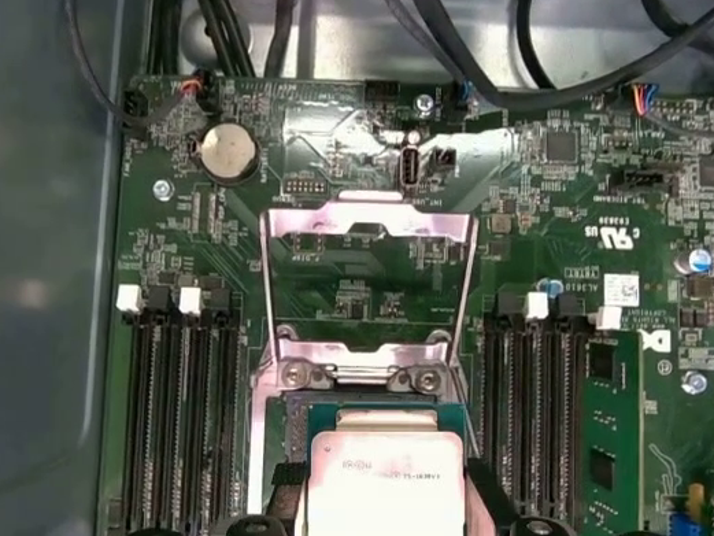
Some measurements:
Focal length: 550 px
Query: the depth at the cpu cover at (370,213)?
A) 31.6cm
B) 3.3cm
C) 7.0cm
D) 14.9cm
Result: D) 14.9cm
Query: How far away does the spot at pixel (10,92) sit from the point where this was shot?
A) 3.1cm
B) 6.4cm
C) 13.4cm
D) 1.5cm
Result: C) 13.4cm
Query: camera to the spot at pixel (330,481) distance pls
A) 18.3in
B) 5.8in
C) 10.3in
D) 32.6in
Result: B) 5.8in
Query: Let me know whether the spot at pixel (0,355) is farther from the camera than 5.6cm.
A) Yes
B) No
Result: A) Yes
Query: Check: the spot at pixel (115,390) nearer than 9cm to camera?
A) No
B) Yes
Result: A) No
